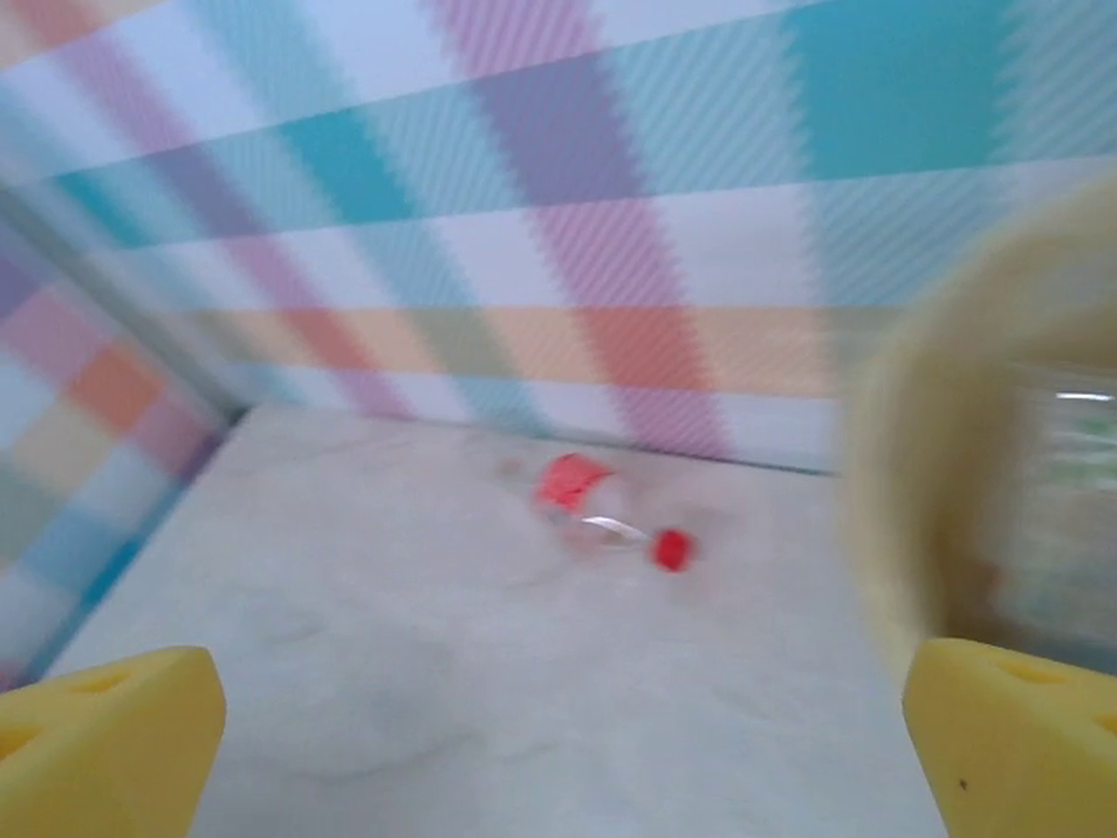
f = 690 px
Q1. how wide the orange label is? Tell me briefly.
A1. Roughly 48 millimetres.

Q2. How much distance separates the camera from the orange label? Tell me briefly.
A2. Depth: 541 millimetres.

